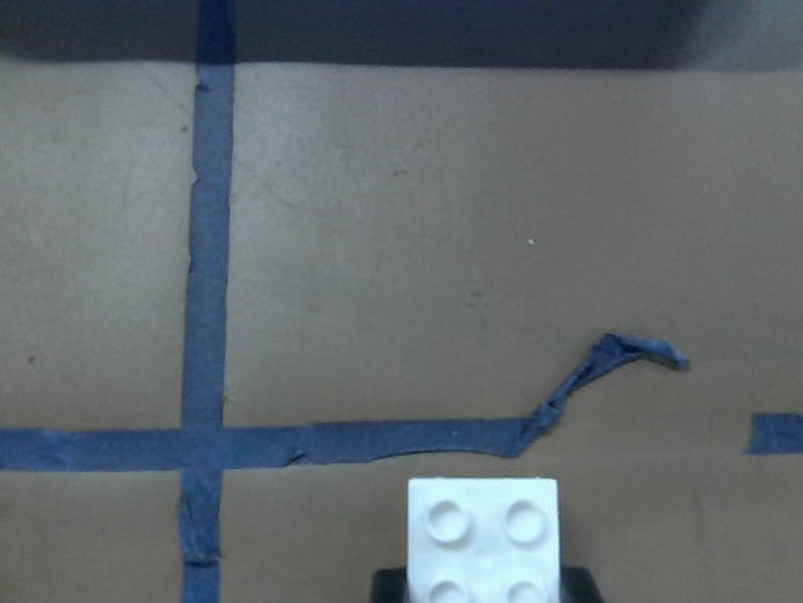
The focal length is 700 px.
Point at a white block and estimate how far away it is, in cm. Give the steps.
Location: (481, 534)
Opposite edges: (408, 557), (558, 557)
Size in the image = 558 - 408 = 150 px
True size ≈ 3.1 cm
Distance = focal length · true size / size in the image = 700 · 3.1 / 150 = 14.5 cm
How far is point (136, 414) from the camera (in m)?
0.171
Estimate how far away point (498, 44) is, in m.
0.189
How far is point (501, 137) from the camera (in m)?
0.185
